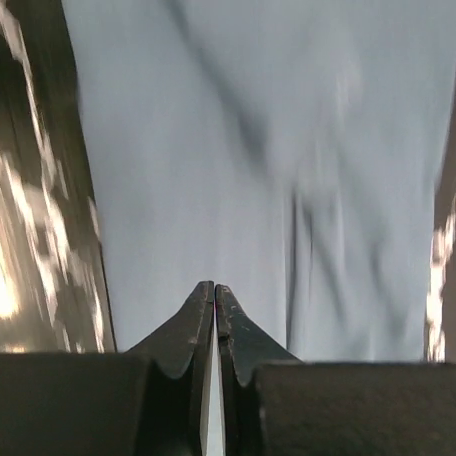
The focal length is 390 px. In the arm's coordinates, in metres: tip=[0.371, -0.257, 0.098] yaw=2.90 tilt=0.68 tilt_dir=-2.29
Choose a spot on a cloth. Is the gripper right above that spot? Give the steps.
Cloth: at (265, 135)
Going straight down, the gripper lands at: (165, 240)
Error right in the picture ≈ 0.060 m
Error up in the picture ≈ 0.059 m
Picture right, in the arm's axes = (cos(yaw), sin(yaw)) = (cos(2.90), sin(2.90)) = (-0.971, 0.239)
Picture up, in the arm's axes = (-sin(yaw), cos(yaw)) = (-0.239, -0.971)
Move = error right * picture right + error up * picture up = 0.060 * (-0.971, 0.239) + 0.059 * (-0.239, -0.971) = (-0.072, -0.043) m
New position = tip + move = (0.371, -0.257) + (-0.072, -0.043) = (0.299, -0.300) m
Length of the move = sqrt((-0.072)^2 + (-0.043)^2) = 0.084 m
Lined up (within 0.02 m)? 0.084 >= 0.02, so no
